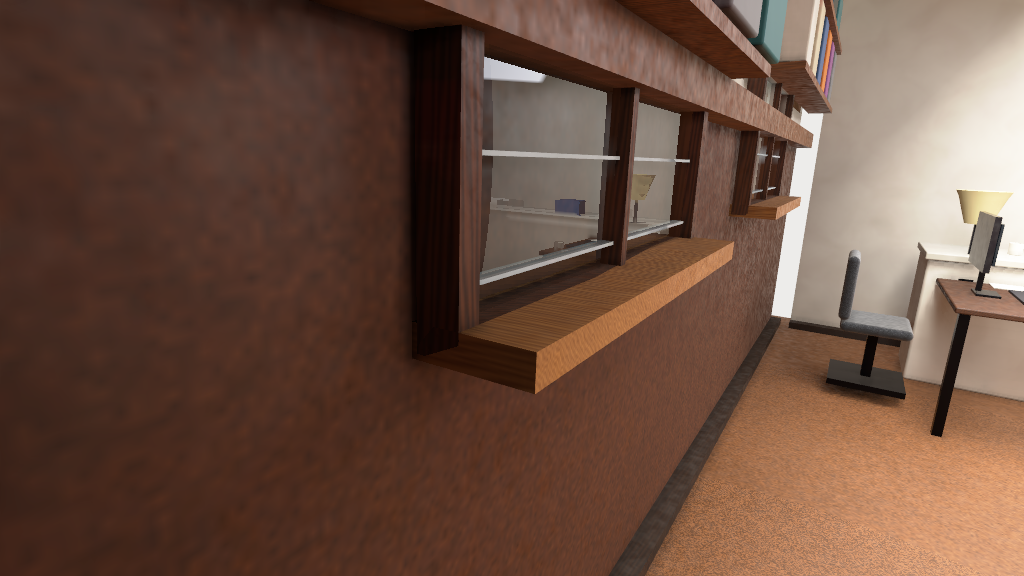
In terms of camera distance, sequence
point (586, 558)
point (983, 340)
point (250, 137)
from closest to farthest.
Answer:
point (250, 137) < point (586, 558) < point (983, 340)

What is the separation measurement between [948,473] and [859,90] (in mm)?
3295

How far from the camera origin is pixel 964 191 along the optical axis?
11.876 ft

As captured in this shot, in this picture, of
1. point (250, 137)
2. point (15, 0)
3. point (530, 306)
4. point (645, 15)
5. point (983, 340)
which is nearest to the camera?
point (15, 0)

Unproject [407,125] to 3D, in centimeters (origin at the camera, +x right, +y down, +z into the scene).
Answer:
(-14.6, -22.7, 75.9)

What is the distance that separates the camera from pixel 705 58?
1.501 metres

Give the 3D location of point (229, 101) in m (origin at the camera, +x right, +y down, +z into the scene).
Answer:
(-0.283, -0.187, 0.545)

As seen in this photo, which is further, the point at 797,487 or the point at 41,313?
the point at 797,487

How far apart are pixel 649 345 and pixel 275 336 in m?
1.513

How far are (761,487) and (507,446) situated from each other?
6.509ft

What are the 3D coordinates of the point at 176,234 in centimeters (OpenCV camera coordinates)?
(-32.2, -5.1, 52.2)

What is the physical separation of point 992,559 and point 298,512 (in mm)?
2757

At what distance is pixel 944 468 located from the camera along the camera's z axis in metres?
2.822

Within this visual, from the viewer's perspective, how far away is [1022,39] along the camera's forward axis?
4044 millimetres

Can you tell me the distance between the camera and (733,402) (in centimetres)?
337.7

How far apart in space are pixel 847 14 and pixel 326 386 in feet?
18.048

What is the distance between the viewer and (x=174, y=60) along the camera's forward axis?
49.7 centimetres

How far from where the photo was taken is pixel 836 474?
2.733 meters

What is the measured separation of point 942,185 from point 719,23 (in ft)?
14.805

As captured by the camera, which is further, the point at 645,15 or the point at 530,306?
the point at 645,15

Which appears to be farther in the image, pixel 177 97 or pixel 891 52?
pixel 891 52

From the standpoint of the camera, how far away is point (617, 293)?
104.7 centimetres

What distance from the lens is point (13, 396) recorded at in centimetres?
43.5
